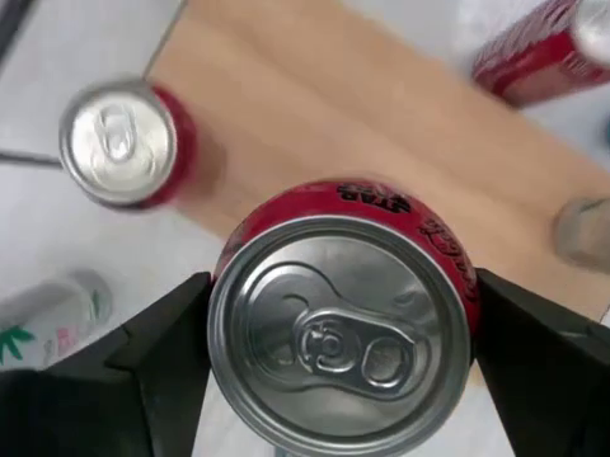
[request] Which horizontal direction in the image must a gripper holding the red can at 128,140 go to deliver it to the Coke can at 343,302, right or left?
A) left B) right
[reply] B
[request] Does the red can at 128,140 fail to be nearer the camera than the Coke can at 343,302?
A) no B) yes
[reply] B
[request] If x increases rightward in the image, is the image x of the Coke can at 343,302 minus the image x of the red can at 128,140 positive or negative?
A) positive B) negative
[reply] A
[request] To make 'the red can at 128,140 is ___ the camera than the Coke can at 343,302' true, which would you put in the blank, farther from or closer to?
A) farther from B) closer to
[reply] A
